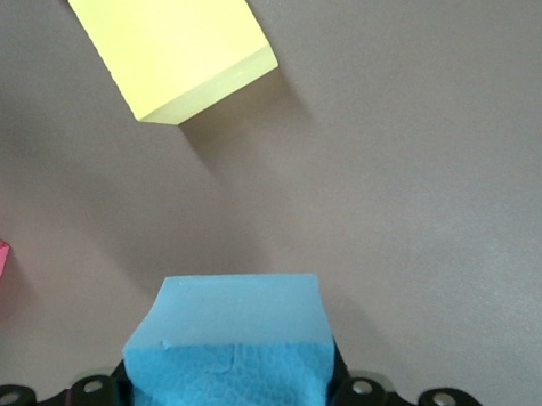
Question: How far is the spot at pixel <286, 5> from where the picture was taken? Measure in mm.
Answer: roughly 222 millimeters

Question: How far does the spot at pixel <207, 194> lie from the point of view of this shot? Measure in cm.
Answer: roughly 24.0 centimeters

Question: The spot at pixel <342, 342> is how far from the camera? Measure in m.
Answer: roughly 0.246 meters

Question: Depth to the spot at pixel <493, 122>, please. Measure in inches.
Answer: roughly 8.7 inches

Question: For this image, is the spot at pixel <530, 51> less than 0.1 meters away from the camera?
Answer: no

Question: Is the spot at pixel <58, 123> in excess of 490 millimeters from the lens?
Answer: no

